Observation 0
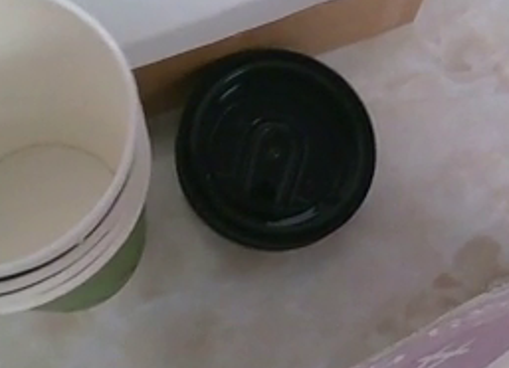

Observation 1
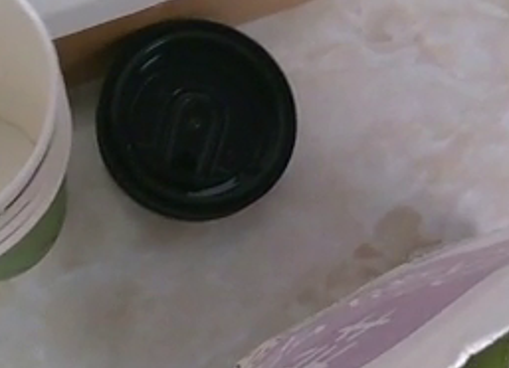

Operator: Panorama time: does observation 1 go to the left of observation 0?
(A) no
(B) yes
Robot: (A) no
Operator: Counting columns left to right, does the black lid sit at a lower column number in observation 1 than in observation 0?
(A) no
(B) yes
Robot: (B) yes
